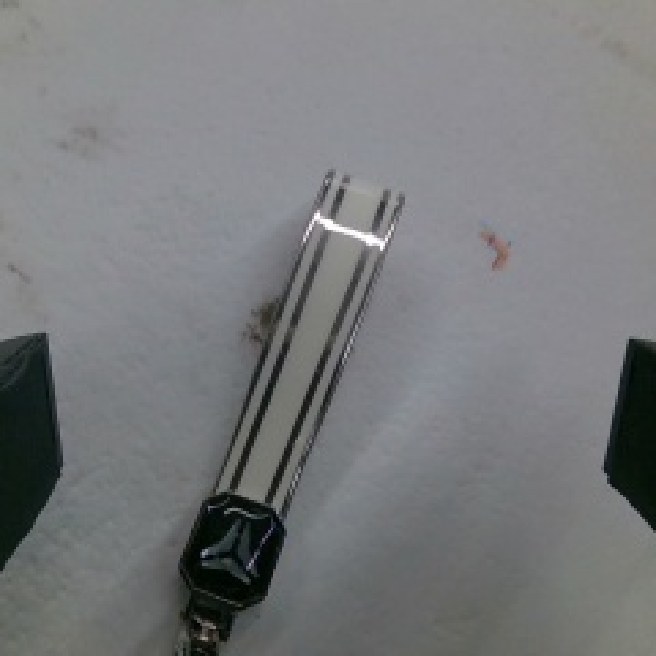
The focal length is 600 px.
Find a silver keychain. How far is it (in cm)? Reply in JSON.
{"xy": [239, 528], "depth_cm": 10.9}
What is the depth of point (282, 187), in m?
0.153
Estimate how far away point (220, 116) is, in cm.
16.1
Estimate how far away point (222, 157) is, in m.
0.155
